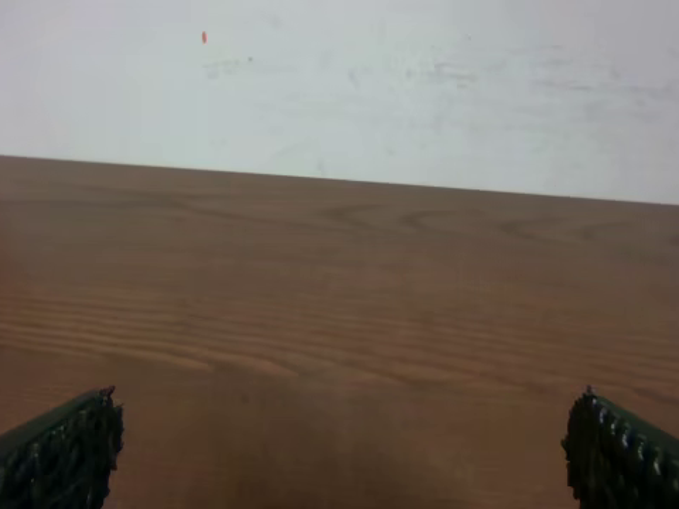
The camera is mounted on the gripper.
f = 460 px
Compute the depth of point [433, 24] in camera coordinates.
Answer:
20.4 inches
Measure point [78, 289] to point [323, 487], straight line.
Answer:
10.8 inches
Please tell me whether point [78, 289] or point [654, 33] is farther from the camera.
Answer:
point [654, 33]
